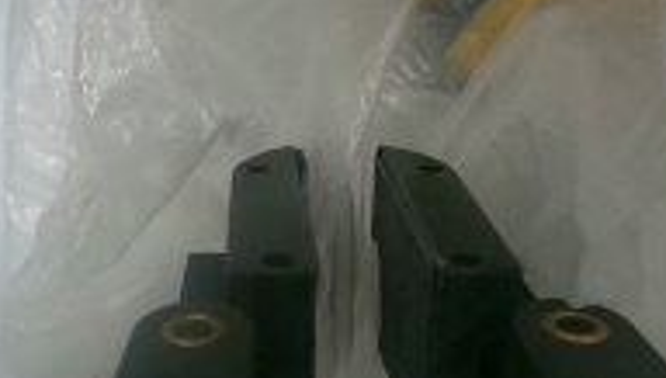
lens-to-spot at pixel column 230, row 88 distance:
4.9 inches
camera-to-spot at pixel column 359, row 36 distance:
4.9 inches
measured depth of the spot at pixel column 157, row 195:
4.4 inches
